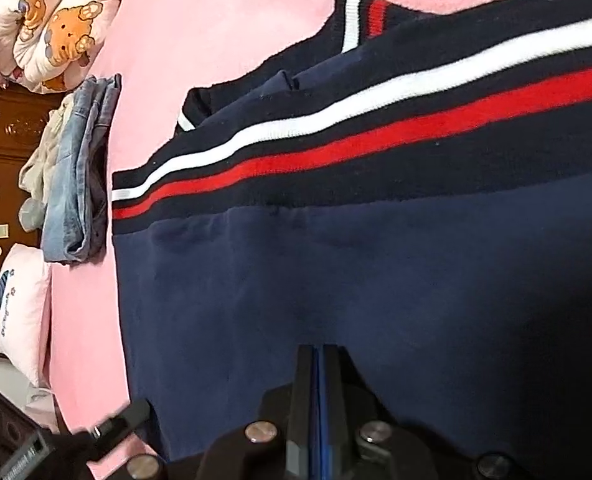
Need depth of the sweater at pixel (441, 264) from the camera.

Its depth is about 9.0 cm.

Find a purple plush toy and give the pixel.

I can't find the purple plush toy in this picture.

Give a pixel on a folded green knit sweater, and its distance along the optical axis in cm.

I can't find the folded green knit sweater in this picture.

